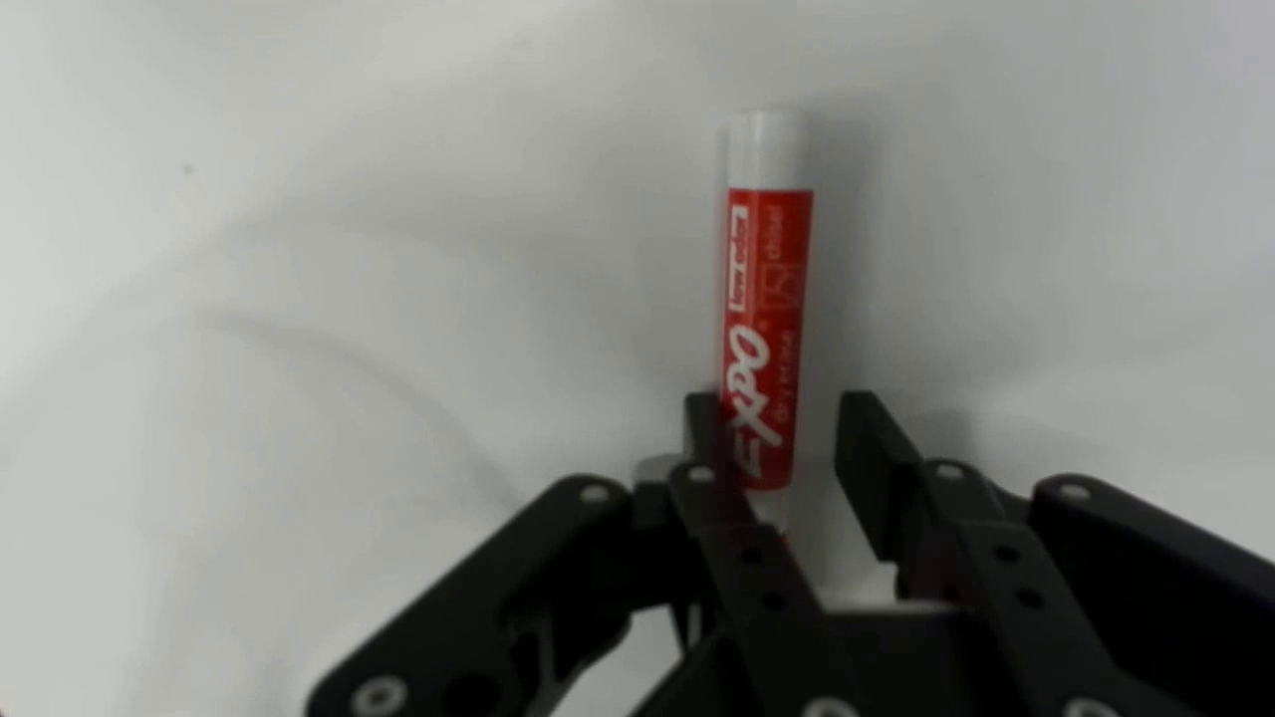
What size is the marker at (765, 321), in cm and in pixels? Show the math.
Actual size ≈ 7.7 cm
Edge pixels: (762, 490), (770, 112)
Size in the image = √((770 - 762)² + (490 - 112)²) = 378 px
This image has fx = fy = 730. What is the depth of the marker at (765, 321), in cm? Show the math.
Depth = focal length × actual size / size in the image = 730 × 7.7 / 378 = 14.9 cm
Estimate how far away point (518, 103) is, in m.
0.159
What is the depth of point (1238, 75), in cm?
15.6
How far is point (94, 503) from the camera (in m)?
0.190
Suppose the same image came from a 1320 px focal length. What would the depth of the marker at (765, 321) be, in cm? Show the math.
Depth = focal length × actual size / size in the image = 1320 × 7.7 / 378 = 26.9 cm
